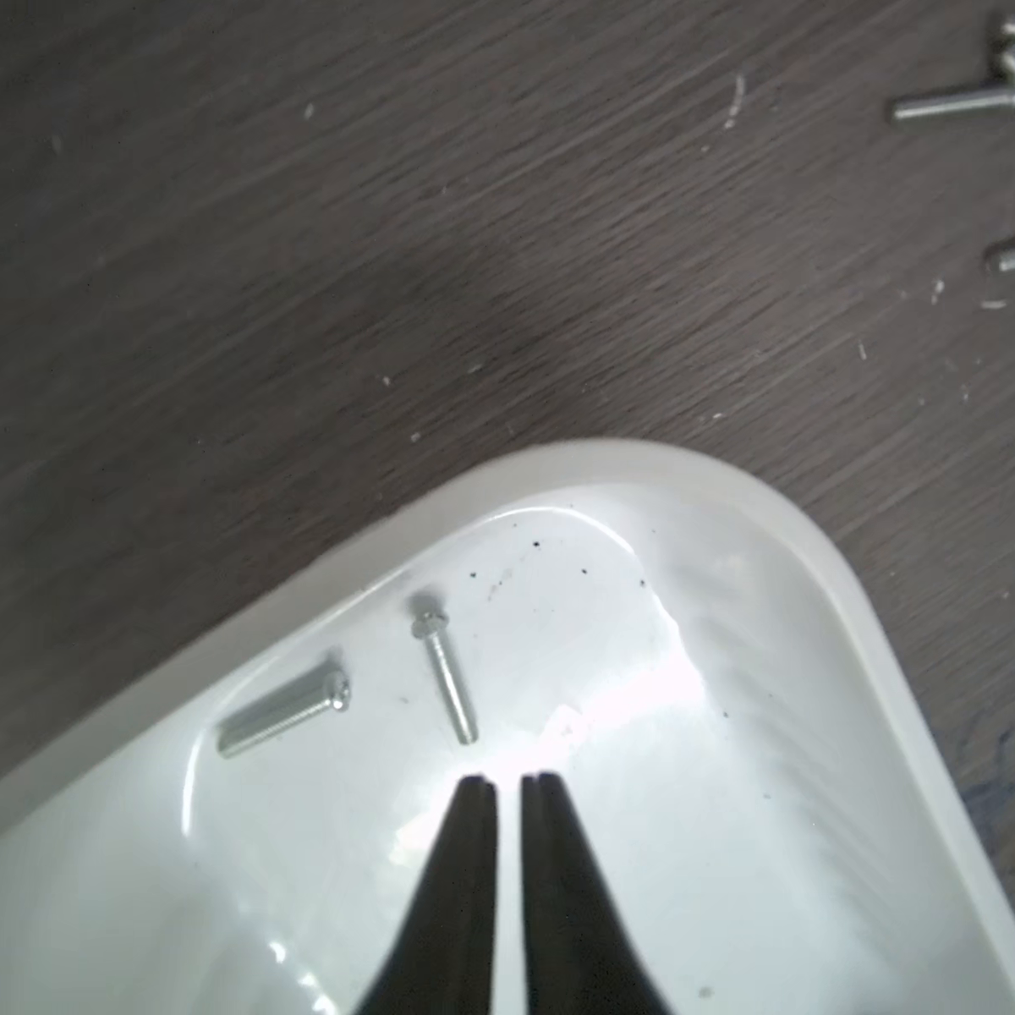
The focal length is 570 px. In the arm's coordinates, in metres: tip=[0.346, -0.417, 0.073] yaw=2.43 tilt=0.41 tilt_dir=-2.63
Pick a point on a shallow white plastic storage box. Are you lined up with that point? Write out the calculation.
Shallow white plastic storage box: pixel (673, 657)
Spot straight below the gripper: (468, 682)
Gap right in the picture ≈ 0.055 m
Gap up in the picture ≈ 0.004 m
Picture right, in the arm's axes = (cos(yaw), sin(yaw)) = (cos(2.43), sin(2.43)) = (-0.757, 0.653)
Picture up, in the arm's axes = (-sin(yaw), cos(yaw)) = (-0.653, -0.757)
Move = gap right × picture right + gap up × picture up = 0.055 × (-0.757, 0.653) + 0.004 × (-0.653, -0.757) = (-0.044, 0.033) m
Target = tip + move = (0.346, -0.417) + (-0.044, 0.033) = (0.302, -0.384) m
Distance to move = √((-0.044)² + 0.033²) = 0.055 m
Lined up (within 0.02 m)? 0.055 ≥ 0.02, so no
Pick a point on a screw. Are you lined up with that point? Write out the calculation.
Screw: pixel (430, 622)
Spot straight below the gripper: (468, 682)
Gap right in the picture ≈ -0.009 m
Gap up in the picture ≈ 0.016 m
Picture right, in the arm's axes = (cos(yaw), sin(yaw)) = (cos(2.43), sin(2.43)) = (-0.757, 0.653)
Picture up, in the arm's axes = (-sin(yaw), cos(yaw)) = (-0.653, -0.757)
Move = gap right × picture right + gap up × picture up = -0.009 × (-0.757, 0.653) + 0.016 × (-0.653, -0.757) = (-0.004, -0.018) m
Target = tip + move = (0.346, -0.417) + (-0.004, -0.018) = (0.342, -0.435) m
Distance to move = √((-0.004)² + (-0.018)²) = 0.018 m
Lined up (within 0.02 m)? 0.018 < 0.02, so yes
